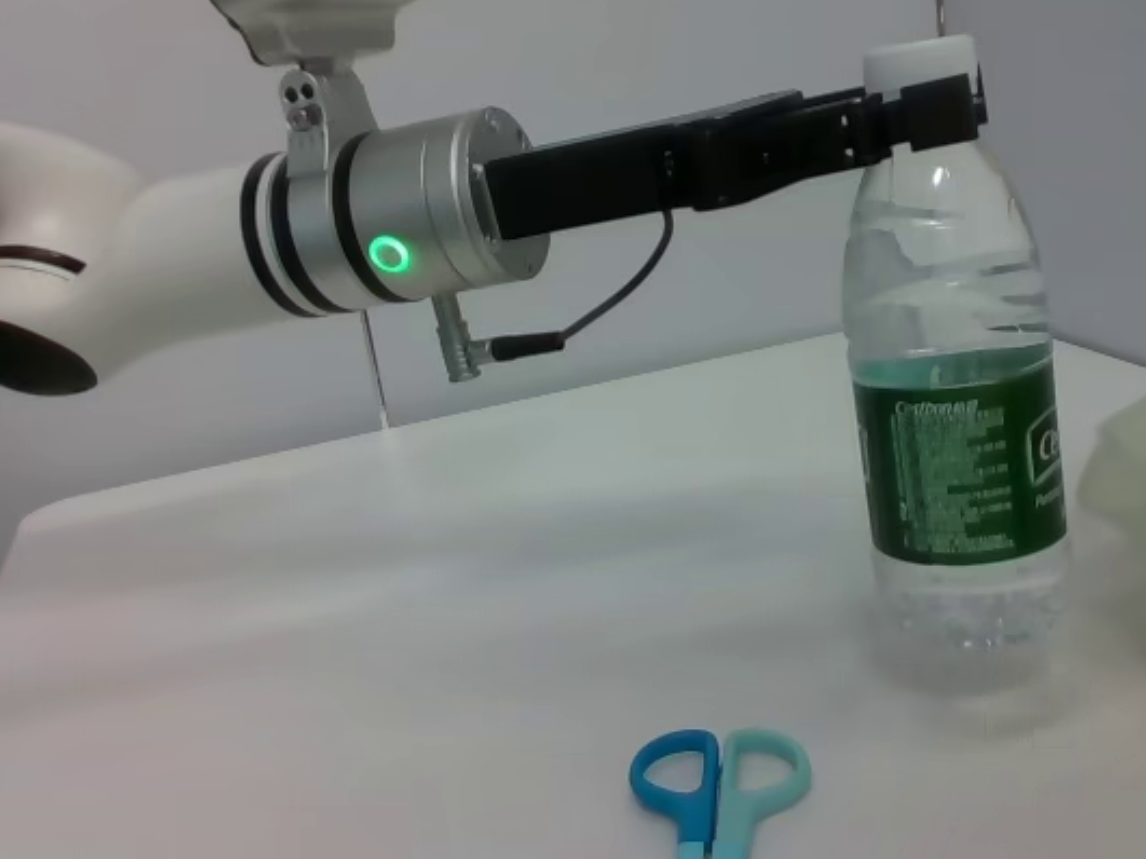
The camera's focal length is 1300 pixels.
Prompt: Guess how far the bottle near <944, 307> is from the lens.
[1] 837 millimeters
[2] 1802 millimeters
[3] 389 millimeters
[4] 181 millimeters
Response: 3

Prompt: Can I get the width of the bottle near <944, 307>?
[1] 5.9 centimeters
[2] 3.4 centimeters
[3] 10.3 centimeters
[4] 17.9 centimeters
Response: 1

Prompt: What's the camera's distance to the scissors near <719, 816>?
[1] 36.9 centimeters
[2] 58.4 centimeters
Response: 1

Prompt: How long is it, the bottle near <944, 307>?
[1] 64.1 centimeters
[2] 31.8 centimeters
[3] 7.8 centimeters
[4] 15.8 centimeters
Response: 4

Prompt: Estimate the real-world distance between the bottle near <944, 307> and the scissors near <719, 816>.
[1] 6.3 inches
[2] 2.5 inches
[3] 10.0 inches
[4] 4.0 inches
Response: 1

